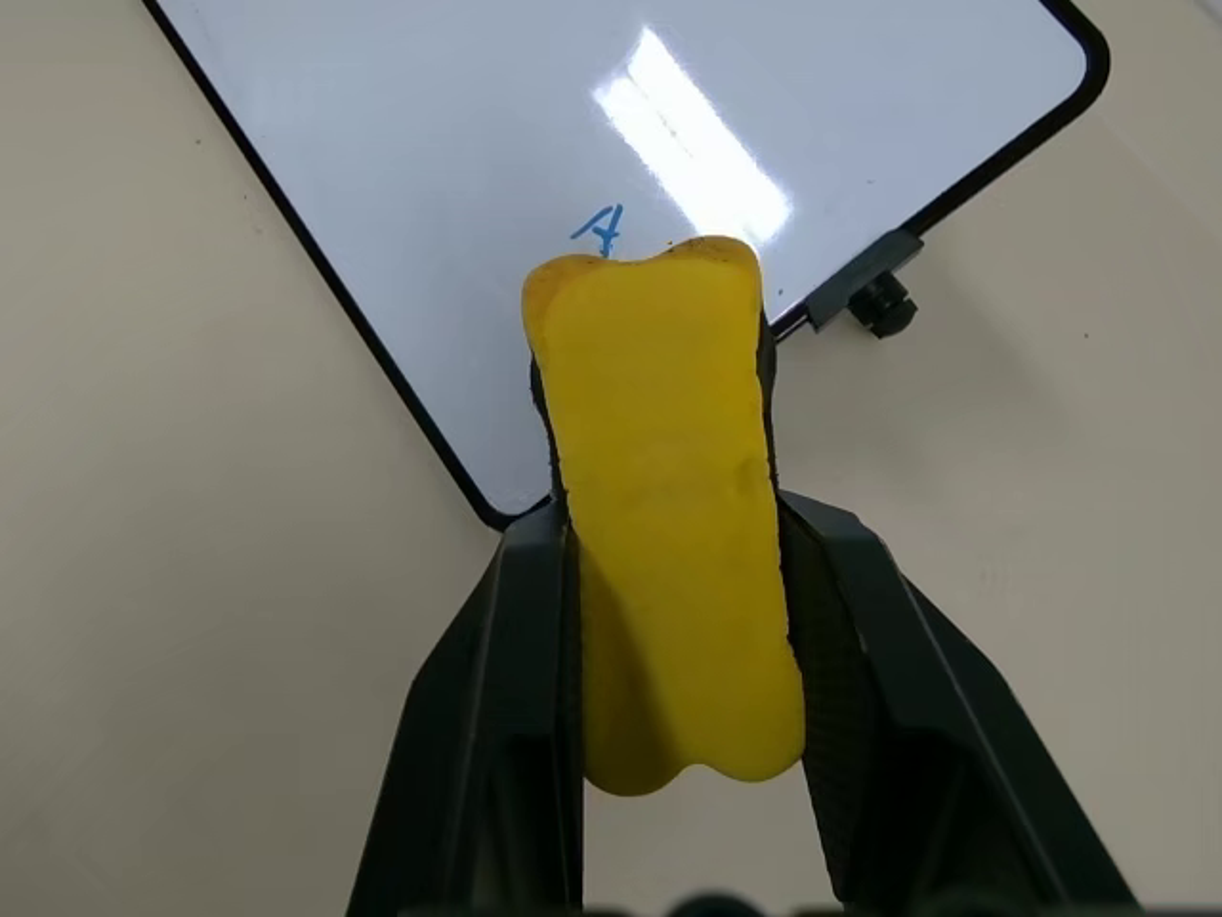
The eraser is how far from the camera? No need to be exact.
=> 8 centimeters
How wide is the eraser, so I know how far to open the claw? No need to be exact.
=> 2 centimeters
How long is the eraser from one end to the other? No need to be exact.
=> 6 centimeters
